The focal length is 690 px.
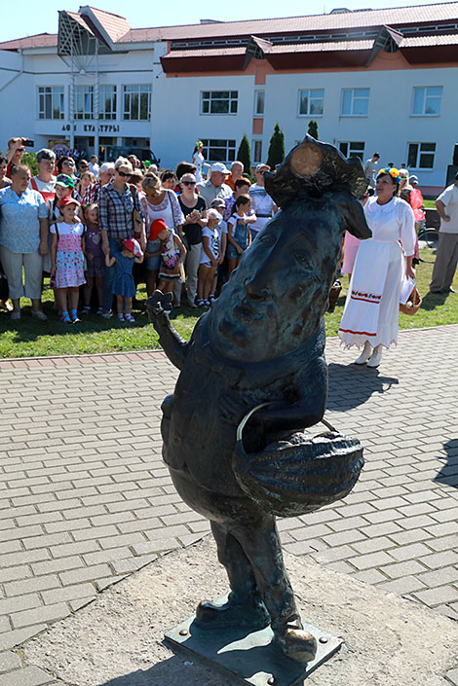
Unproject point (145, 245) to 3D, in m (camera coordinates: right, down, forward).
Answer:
(-1.16, -1.35, 9.55)

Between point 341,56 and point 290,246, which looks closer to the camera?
point 290,246

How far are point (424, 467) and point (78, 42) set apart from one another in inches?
2006

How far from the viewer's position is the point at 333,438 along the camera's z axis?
2275 millimetres

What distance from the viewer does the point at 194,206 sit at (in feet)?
34.0

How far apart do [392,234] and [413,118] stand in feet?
110

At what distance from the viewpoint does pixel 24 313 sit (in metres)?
9.51

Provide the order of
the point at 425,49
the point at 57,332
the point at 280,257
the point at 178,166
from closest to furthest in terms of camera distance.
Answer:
1. the point at 280,257
2. the point at 57,332
3. the point at 178,166
4. the point at 425,49

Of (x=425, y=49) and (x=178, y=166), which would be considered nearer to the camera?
(x=178, y=166)

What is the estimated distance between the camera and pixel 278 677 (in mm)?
2729

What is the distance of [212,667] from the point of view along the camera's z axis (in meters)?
2.88

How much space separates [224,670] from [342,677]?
1.62 feet

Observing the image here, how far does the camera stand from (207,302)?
10.8 meters

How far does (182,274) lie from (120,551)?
6.31 meters

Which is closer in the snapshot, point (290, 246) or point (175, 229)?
point (290, 246)

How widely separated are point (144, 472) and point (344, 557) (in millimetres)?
1688

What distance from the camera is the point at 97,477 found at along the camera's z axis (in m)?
4.93

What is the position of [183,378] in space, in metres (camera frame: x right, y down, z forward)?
(-0.18, 0.14, 2.66)

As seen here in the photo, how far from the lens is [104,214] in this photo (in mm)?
9047

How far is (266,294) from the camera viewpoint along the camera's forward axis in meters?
2.42

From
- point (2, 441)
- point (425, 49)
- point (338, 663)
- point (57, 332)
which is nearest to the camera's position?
point (338, 663)

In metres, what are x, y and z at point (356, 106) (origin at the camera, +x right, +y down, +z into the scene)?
(7.44, -13.84, 40.16)

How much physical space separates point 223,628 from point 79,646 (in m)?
0.65
